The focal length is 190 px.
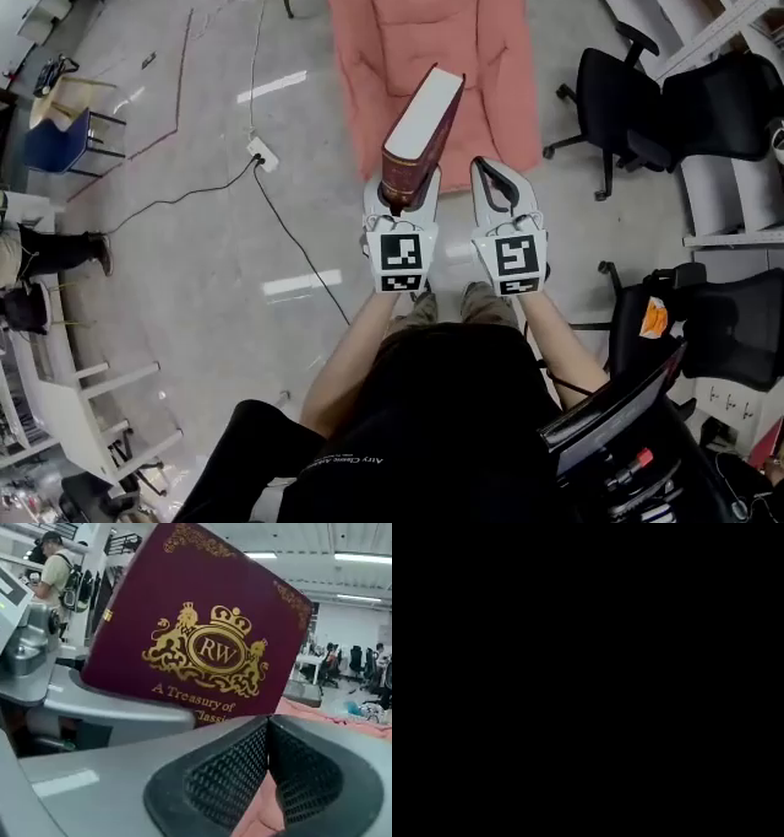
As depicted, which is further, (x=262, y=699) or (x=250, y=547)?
(x=250, y=547)

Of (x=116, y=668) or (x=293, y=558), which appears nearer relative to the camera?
(x=116, y=668)

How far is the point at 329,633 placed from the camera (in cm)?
418.5

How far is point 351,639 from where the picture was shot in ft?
12.58

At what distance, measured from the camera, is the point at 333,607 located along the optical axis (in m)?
3.94

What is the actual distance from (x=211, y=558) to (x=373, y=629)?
5466 millimetres

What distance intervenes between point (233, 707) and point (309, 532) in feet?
10.73

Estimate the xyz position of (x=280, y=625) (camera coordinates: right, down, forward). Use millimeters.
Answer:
(71, -45, 154)

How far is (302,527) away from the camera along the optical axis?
6.386 ft

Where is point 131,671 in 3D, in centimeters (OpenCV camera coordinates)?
(-4.5, -0.5, 14.6)

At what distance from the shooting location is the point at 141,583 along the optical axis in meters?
0.13

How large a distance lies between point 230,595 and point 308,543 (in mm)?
3538

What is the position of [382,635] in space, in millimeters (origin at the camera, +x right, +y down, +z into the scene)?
(4466, -807, 3259)

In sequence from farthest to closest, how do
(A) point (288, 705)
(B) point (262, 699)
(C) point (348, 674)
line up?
1. (C) point (348, 674)
2. (A) point (288, 705)
3. (B) point (262, 699)

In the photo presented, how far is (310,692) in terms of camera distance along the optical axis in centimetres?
166.3

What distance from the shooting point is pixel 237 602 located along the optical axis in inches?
5.53

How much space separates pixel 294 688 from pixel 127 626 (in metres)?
1.88

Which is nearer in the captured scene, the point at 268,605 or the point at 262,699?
the point at 268,605

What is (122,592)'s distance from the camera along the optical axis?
12.7cm

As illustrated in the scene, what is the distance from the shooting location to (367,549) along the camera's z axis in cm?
179.5

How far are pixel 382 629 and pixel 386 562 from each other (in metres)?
2.71

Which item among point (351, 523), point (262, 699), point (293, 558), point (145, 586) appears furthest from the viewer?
point (293, 558)

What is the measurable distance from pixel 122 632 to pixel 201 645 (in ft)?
0.18
